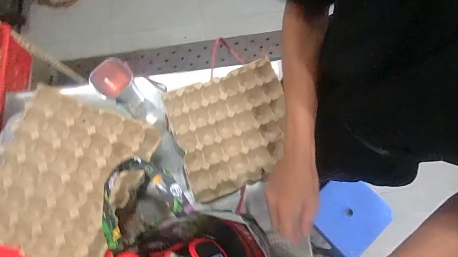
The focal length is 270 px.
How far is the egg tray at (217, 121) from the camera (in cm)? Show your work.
Edges: (170, 129), (283, 89)
Actual span ≈ 29.7 cm
Span in the image = √((283 - 170)² + (129 - 89)²) = 120 px
Depth = focal length × actual span / span in the image = 270 × 29.7 / 120 = 66.8 cm
